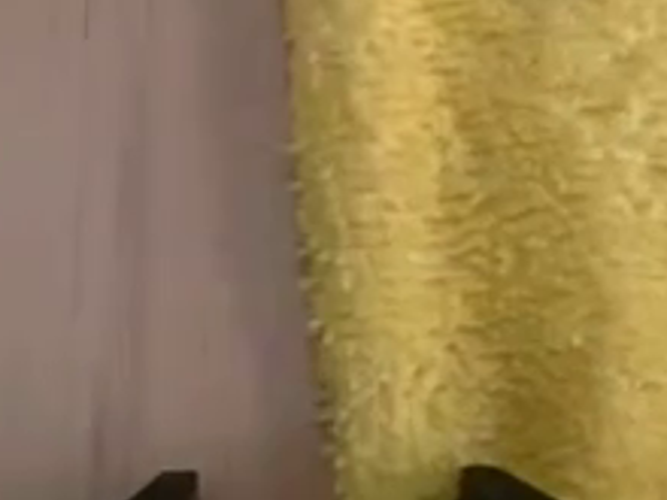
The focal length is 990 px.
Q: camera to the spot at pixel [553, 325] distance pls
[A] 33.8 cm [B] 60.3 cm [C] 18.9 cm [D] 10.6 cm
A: [D]
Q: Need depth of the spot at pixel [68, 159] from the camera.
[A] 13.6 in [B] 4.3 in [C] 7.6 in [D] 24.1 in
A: [B]
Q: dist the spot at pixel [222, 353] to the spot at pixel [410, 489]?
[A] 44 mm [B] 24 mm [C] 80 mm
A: [B]
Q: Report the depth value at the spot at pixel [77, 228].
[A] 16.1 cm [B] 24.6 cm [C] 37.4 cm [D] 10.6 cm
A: [D]
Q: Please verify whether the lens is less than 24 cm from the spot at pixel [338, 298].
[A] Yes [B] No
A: [A]
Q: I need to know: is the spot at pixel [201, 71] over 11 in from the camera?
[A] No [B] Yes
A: [A]
